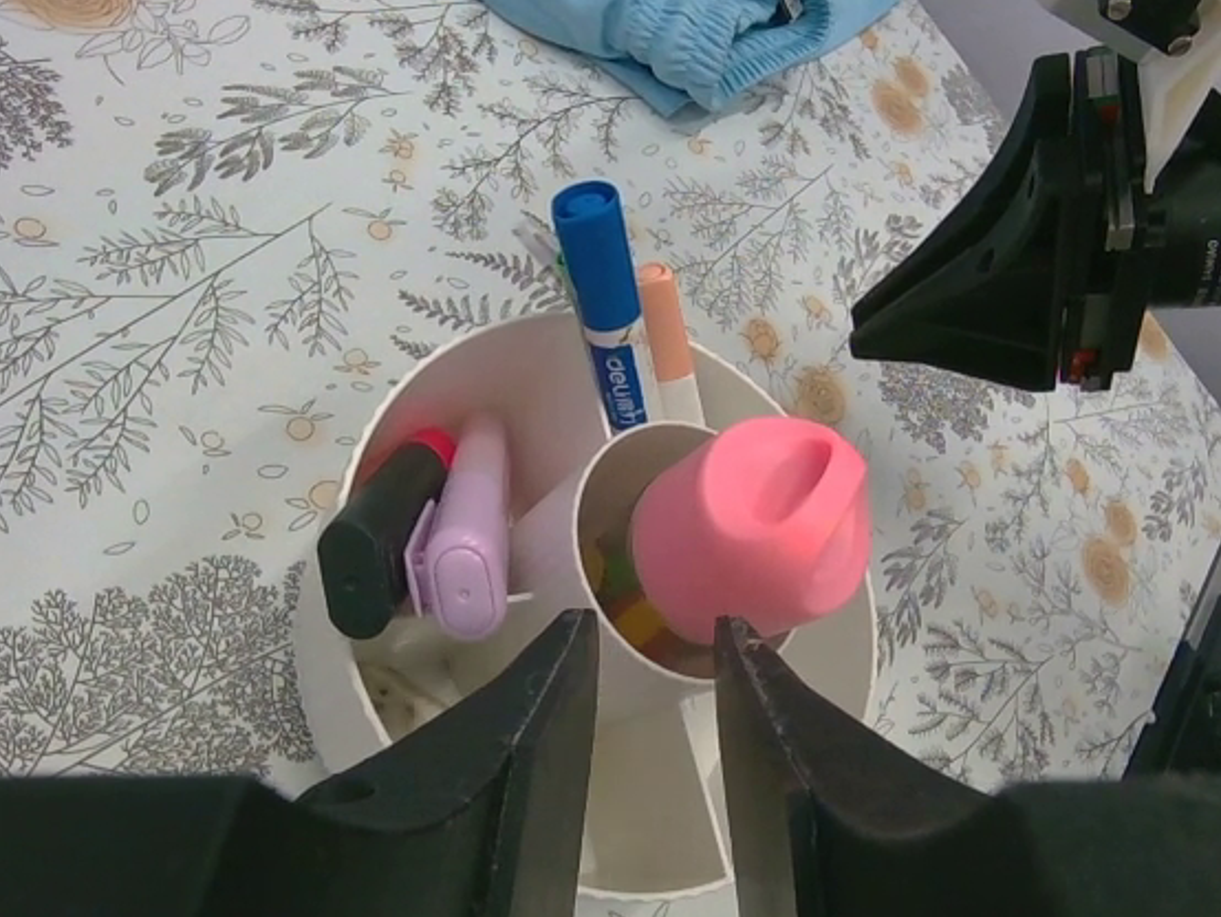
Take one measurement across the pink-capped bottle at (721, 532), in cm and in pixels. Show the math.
True size ≈ 4.8 cm
Opposite edges: (630, 544), (868, 513)
Size in pixels = √((868 − 630)² + (544 − 513)²) = 240 px
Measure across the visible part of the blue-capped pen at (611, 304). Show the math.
True size ≈ 1.4 cm
Opposite edges: (578, 311), (638, 299)
Size in pixels = √((638 − 578)² + (311 − 299)²) = 61 px
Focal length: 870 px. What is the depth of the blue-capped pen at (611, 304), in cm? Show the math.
Distance from the camera = focal length × true size ÷ size in pixels = 870 × 1.4 ÷ 61 = 20.0 cm
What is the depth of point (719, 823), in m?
0.20
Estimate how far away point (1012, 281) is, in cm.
29.1
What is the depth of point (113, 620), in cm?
23.6
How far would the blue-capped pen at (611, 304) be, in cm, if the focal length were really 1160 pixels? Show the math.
Distance from the camera = focal length × true size ÷ size in pixels = 1160 × 1.4 ÷ 61 = 26.6 cm
